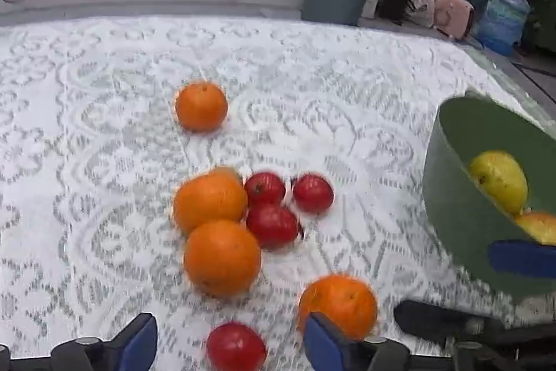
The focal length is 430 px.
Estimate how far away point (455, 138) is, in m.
0.35
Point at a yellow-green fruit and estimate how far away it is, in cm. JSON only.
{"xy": [502, 179], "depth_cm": 30.7}
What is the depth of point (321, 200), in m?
0.31
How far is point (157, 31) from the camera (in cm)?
49.1
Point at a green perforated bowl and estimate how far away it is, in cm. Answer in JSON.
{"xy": [470, 126], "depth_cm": 35.2}
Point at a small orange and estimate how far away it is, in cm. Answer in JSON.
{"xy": [344, 298], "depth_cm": 23.0}
